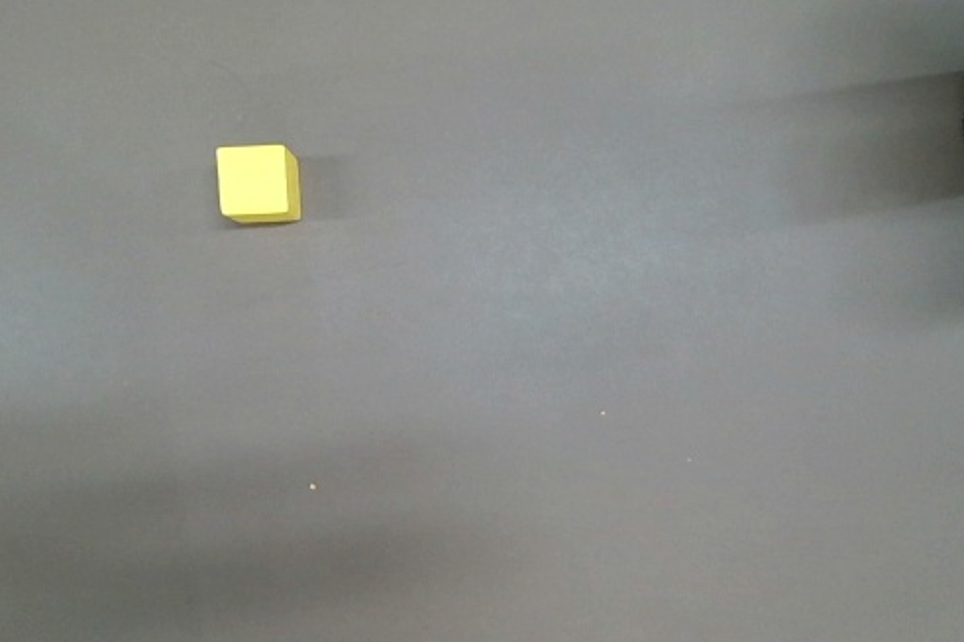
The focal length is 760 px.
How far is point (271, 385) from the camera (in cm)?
61.4
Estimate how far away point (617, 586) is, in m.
0.64
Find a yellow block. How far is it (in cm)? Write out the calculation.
Location: (258, 177)
Opposite edges: (218, 186), (296, 181)
Size in pixels = sqrt((296 - 218)^2 + (186 - 181)^2) = 78 px
True size ≈ 5.6 cm
Depth = focal length * true size / size in pixels = 760 * 5.6 / 78 = 54.6 cm
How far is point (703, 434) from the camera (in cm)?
62.5
